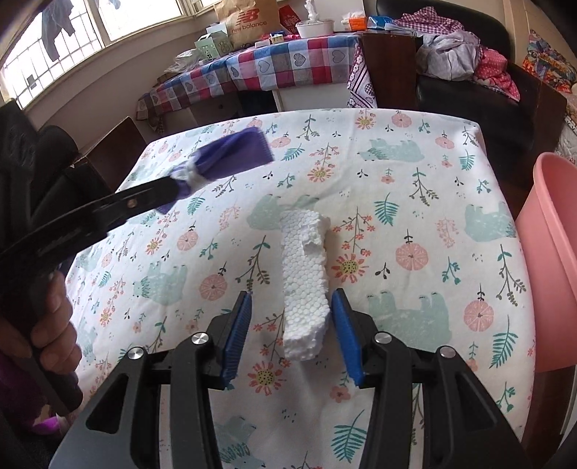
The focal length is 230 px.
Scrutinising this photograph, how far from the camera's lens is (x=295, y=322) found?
11.1cm

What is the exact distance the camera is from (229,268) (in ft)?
0.529

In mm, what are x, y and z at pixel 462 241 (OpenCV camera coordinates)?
(123, 4, 125)

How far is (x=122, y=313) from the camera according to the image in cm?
15.7

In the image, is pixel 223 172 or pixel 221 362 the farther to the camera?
pixel 223 172

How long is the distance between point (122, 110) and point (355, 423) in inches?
63.33

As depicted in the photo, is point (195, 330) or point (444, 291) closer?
point (444, 291)

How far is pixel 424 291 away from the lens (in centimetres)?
11.7

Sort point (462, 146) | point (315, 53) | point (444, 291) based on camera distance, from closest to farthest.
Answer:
point (444, 291) < point (462, 146) < point (315, 53)

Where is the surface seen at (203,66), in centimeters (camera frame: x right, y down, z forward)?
(-42.4, -83.3, 82.7)

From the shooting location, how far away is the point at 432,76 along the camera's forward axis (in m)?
0.562

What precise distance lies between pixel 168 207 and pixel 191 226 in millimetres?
49

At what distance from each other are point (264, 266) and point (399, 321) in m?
0.096

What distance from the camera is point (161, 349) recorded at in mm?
132

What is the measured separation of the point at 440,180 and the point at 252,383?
0.688ft

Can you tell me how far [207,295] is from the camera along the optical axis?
152 mm

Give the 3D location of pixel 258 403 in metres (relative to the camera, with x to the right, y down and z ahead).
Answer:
(-0.018, 0.096, 0.102)

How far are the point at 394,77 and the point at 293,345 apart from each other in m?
0.847

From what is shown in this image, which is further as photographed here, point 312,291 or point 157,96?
point 157,96

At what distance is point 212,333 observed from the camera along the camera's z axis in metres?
0.082

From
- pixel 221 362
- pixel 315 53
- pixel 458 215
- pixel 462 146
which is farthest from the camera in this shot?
pixel 315 53

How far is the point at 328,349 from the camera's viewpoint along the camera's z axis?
0.372 ft

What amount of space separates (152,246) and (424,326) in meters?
0.237
